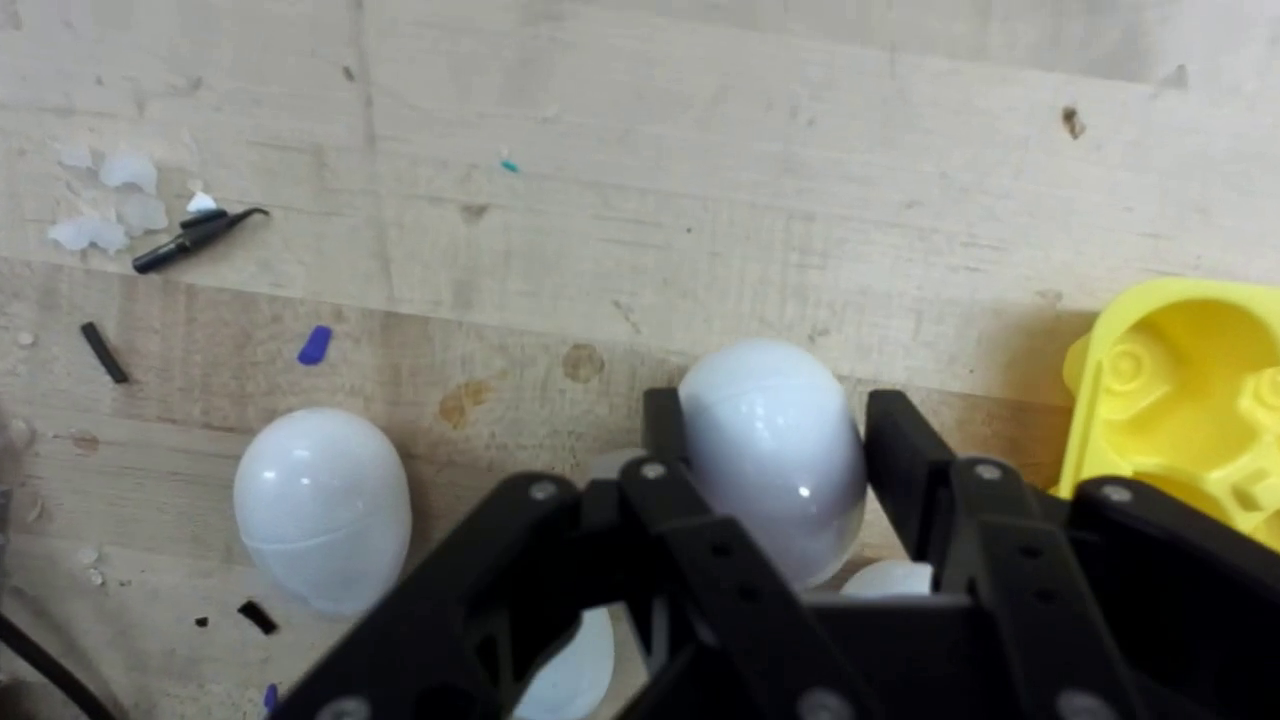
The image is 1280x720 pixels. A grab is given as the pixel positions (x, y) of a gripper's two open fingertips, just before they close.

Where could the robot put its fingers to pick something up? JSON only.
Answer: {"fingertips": [[298, 362], [391, 618]]}

